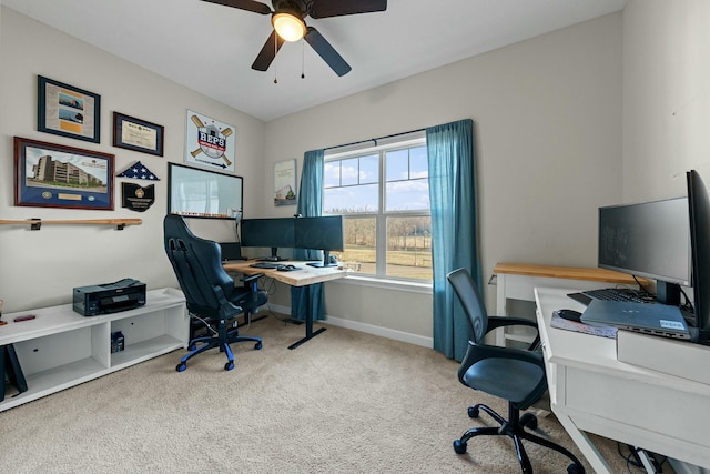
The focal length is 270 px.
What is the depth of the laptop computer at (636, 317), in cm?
92.4
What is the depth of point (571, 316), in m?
1.15
